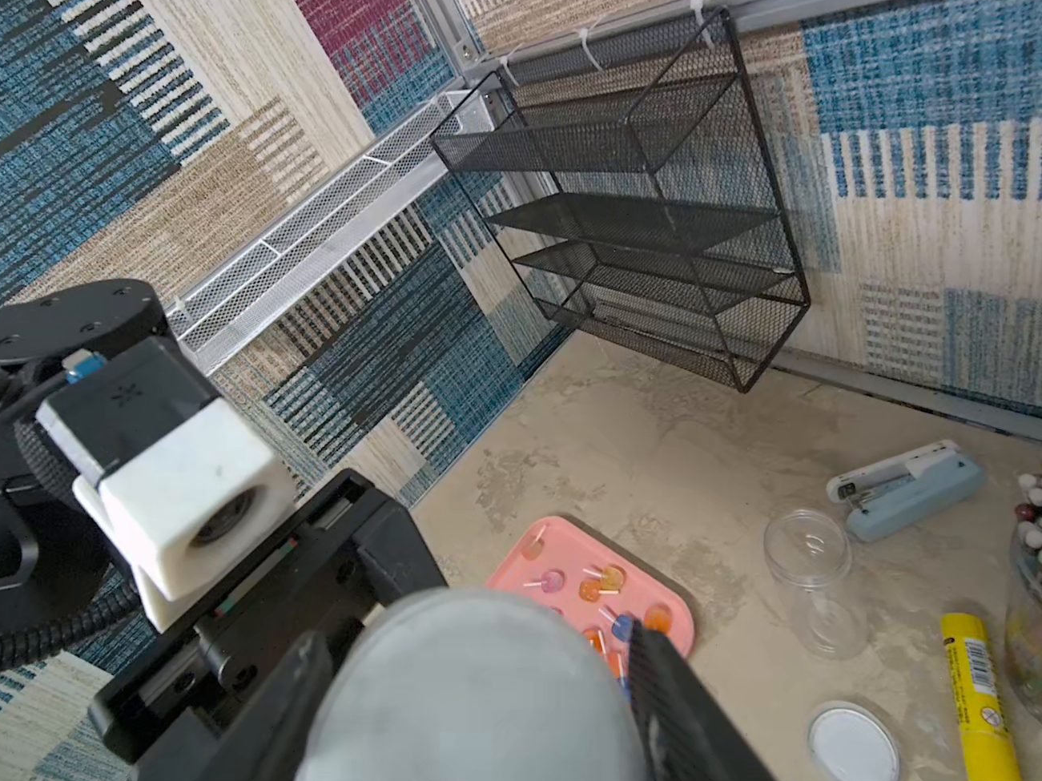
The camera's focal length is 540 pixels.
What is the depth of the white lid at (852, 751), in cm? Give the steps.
True size ≈ 5.4 cm
Edge pixels: (824, 776), (883, 726)
Size in pixels = √((883 - 824)² + (776 - 726)²) = 77 px
Distance from the camera = focal length · true size / size in pixels = 540 · 5.4 / 77 = 37.9 cm
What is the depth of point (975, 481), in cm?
43.8
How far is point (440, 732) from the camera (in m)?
0.075
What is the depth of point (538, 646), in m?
0.084
